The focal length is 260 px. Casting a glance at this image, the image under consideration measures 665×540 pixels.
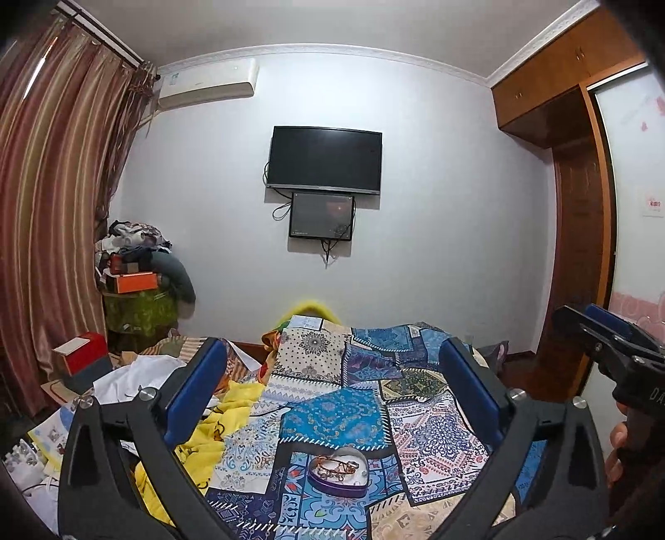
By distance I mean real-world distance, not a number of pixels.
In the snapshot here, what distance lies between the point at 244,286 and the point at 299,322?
864 millimetres

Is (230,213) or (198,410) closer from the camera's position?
(198,410)

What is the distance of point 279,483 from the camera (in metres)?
0.293

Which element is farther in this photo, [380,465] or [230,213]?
[230,213]

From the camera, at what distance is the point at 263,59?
1486mm

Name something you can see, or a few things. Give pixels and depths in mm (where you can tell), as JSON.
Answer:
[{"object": "piled stand", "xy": [137, 287], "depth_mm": 1181}, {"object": "patchwork bedspread", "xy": [333, 420], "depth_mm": 476}, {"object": "purple heart-shaped box", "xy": [340, 477], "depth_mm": 300}, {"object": "wooden wardrobe", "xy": [578, 249]}, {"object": "TV", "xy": [325, 160], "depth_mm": 1540}, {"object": "striped curtain", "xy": [46, 208]}]

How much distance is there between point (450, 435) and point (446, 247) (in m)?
1.536

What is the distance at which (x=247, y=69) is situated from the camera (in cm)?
136.7

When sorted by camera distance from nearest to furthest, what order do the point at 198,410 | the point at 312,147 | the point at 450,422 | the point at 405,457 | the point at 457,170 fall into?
the point at 198,410, the point at 405,457, the point at 450,422, the point at 312,147, the point at 457,170

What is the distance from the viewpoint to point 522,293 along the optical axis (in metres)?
1.775

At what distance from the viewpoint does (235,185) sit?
5.276ft

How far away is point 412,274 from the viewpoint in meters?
1.717

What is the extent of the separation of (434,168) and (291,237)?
1.125 meters

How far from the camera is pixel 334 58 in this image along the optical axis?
1511 millimetres

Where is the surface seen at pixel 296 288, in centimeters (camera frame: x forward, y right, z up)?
(170.2, -24.3, -13.4)

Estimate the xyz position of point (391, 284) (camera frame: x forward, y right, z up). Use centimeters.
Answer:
(172.1, 39.8, -11.4)

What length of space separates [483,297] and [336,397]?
1.680 meters

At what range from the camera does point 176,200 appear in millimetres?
1596
